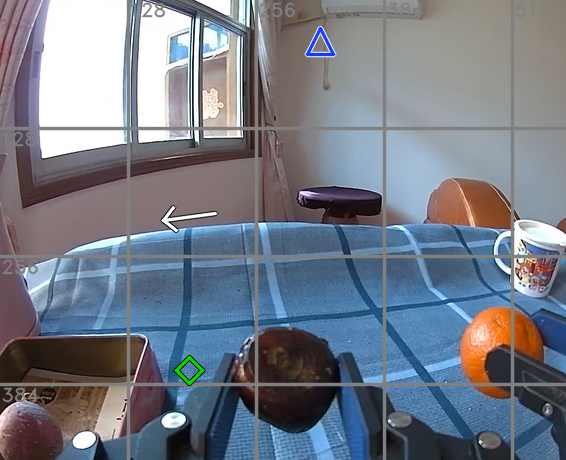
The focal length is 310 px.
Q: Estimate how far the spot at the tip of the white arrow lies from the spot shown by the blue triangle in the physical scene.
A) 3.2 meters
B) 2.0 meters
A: B
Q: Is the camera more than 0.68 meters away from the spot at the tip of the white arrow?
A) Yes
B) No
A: A
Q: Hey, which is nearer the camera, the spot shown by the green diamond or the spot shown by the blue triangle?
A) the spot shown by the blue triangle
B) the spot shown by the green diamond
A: B
